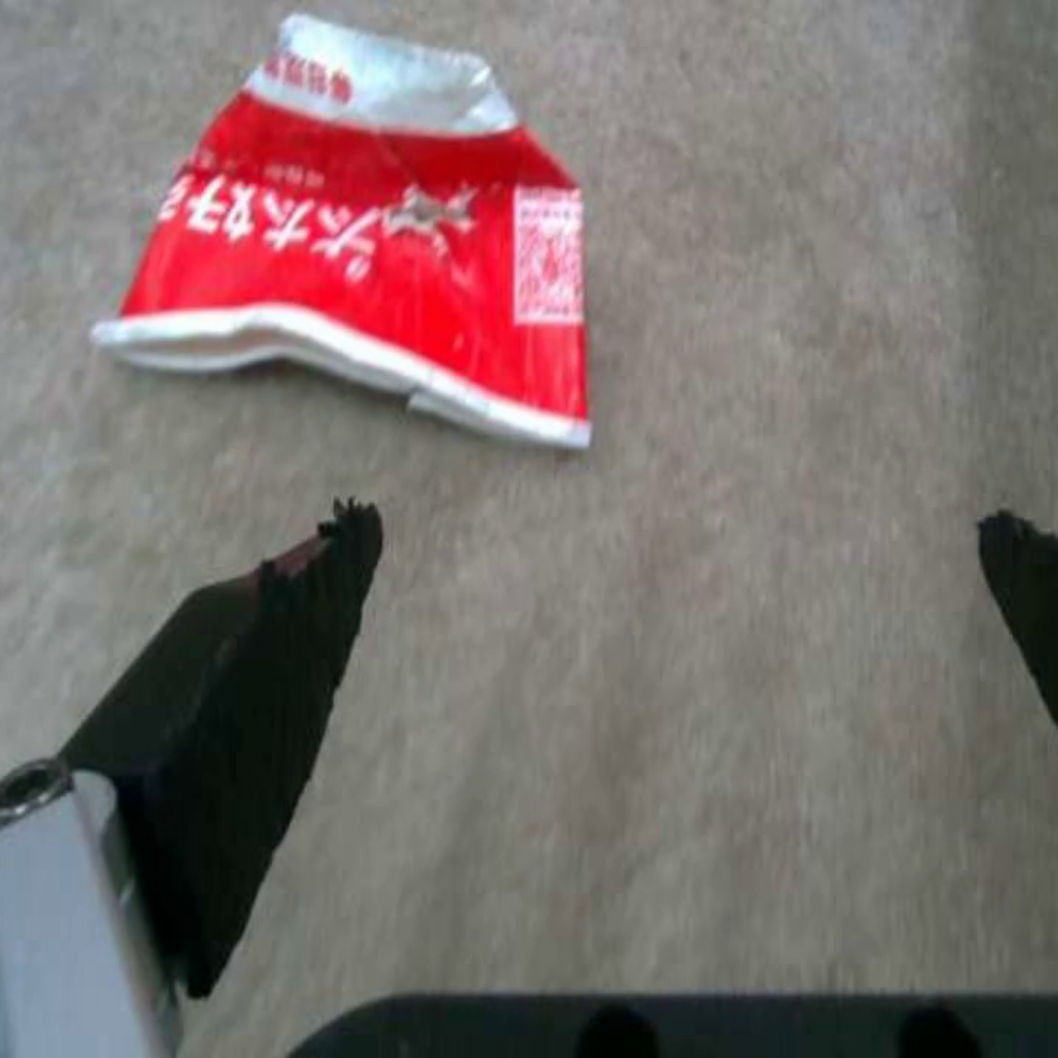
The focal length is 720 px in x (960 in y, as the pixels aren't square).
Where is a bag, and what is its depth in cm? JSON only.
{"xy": [368, 222], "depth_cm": 26.2}
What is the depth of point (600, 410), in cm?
27.6
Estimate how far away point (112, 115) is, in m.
0.289
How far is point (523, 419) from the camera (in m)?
0.254
